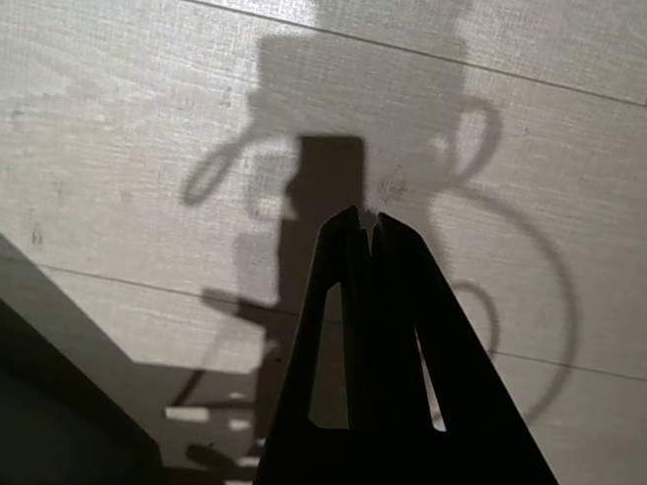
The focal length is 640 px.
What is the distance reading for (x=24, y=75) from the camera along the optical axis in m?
0.403

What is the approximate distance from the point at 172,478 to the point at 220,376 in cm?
11.0

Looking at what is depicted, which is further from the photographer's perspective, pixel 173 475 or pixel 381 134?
pixel 173 475

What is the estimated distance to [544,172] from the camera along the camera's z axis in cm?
43.1

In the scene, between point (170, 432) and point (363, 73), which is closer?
point (363, 73)

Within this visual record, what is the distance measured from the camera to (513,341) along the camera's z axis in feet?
1.571

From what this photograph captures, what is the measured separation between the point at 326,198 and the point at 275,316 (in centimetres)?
9.8

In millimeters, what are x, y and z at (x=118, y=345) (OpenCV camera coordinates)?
(-152, 77, 475)

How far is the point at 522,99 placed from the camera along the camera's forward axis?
16.26 inches

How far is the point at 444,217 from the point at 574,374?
0.168 m

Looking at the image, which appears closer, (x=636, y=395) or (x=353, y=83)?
(x=353, y=83)

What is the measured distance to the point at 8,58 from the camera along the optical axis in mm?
399

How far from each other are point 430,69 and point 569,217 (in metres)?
0.143

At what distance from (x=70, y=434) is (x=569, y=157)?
380 mm

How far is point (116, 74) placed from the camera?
0.404 m

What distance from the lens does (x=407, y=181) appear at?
431 millimetres

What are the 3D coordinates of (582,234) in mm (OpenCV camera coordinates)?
(182, -6, 448)

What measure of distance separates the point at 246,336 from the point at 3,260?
0.591 feet

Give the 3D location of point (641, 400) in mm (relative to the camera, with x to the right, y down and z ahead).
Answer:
(251, 124, 500)

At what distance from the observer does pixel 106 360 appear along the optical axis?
18.89 inches

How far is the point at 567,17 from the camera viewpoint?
0.395 metres
